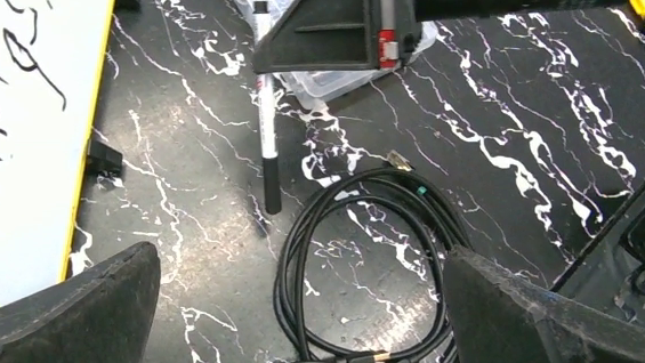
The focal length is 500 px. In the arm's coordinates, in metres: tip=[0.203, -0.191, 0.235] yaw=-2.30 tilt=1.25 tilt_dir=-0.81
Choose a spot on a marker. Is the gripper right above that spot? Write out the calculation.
Marker: at (260, 7)
Where the gripper would land: (228, 325)
Gap right in the picture ≈ 0.001 m
Gap up in the picture ≈ 0.199 m
Picture right, in the arm's axes = (cos(yaw), sin(yaw)) = (cos(-2.30), sin(-2.30)) = (-0.666, -0.746)
Picture up, in the arm's axes = (-sin(yaw), cos(yaw)) = (0.746, -0.666)
Move = gap right × picture right + gap up × picture up = 0.001 × (-0.666, -0.746) + 0.199 × (0.746, -0.666) = (0.148, -0.133) m
Target = tip + move = (0.203, -0.191) + (0.148, -0.133) = (0.351, -0.324) m
Length of the move = √(0.148² + (-0.133)²) = 0.199 m
Lined up (within 0.02 m)? 0.199 ≥ 0.02, so no
